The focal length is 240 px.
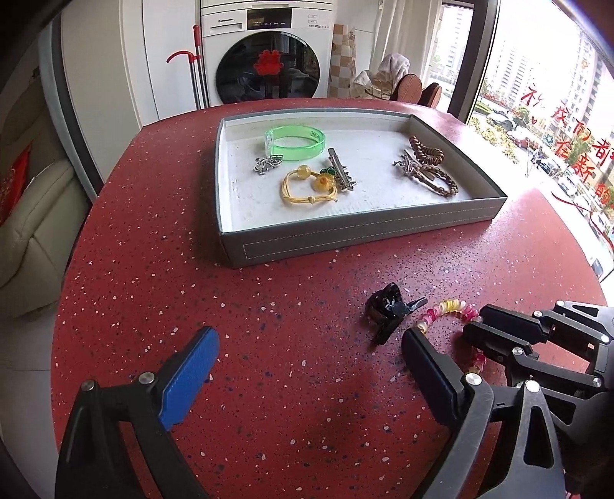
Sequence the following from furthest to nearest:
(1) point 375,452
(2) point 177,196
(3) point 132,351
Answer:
(2) point 177,196 > (3) point 132,351 > (1) point 375,452

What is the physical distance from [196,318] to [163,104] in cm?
119.5

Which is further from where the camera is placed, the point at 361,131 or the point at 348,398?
the point at 361,131

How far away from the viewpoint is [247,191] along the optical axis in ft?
0.686

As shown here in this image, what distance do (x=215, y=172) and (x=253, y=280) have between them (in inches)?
3.65

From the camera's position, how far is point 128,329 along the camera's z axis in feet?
0.426

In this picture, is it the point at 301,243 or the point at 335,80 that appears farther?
the point at 335,80

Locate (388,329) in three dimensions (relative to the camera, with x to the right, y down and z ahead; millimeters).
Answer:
(48, 41, 133)

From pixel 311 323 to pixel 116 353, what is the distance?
0.145 m

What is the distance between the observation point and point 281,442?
0.331 ft

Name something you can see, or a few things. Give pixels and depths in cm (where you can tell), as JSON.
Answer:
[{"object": "red-handled mop", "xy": [197, 39]}, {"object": "yellow hair tie", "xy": [307, 188]}, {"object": "red speckled table", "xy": [192, 288], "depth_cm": 15.3}, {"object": "silver clip", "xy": [340, 169], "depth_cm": 21.8}, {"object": "grey tray", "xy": [345, 234], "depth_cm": 16.5}, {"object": "cream sofa", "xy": [31, 230]}]

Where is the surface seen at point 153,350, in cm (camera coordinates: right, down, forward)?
(-10.4, 5.8, 12.4)

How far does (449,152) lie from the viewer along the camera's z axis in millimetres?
258

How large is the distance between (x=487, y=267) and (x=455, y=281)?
0.051 meters

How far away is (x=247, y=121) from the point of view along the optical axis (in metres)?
0.258

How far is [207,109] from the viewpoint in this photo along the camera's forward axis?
0.364 metres

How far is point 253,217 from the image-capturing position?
0.624 feet

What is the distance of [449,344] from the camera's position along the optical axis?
136 millimetres
